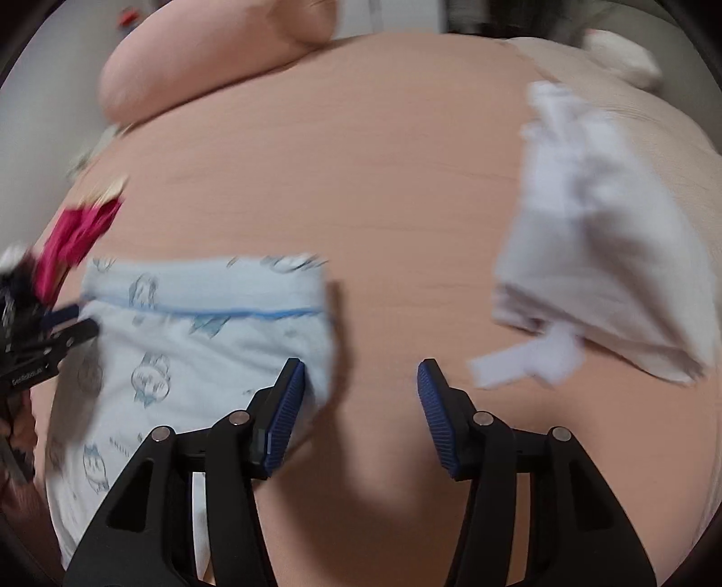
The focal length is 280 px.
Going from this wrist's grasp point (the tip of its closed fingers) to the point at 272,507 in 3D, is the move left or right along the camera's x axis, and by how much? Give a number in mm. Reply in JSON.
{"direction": "left", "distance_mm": 43}

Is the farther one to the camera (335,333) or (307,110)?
(307,110)

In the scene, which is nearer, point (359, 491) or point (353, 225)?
point (359, 491)

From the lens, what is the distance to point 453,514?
9.0cm

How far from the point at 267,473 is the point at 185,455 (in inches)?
1.03

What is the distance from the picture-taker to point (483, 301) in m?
0.141

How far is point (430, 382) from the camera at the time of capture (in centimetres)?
9.8

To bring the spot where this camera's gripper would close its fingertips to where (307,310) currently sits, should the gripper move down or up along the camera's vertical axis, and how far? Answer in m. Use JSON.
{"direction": "up", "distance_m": 0.030}

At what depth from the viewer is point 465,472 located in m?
0.061

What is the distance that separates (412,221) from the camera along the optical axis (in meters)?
0.175

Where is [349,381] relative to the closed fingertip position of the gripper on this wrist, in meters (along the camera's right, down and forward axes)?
(-0.005, 0.005, 0.001)

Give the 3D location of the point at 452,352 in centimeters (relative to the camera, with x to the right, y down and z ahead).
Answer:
(4.6, 2.8, 13.0)

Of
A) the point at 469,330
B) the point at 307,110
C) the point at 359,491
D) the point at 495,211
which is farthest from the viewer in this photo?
the point at 307,110

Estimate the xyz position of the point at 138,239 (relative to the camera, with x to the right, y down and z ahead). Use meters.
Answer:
(-0.238, -0.062, 0.226)

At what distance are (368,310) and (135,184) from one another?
44.4 cm

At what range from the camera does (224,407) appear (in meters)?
0.117

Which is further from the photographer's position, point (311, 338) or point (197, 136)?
point (197, 136)

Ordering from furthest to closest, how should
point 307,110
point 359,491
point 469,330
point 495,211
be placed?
1. point 307,110
2. point 495,211
3. point 469,330
4. point 359,491

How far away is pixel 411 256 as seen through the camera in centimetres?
16.1

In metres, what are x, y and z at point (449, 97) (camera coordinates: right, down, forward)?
(0.119, -0.262, 0.281)

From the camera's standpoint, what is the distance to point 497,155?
0.205m

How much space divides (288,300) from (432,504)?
0.386 feet

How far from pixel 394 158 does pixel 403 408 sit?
193mm

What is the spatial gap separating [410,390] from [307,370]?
0.161ft

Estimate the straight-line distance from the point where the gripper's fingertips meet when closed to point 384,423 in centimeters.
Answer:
2.7

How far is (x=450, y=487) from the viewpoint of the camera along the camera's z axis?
3.83 inches

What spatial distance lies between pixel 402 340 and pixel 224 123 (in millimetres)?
429
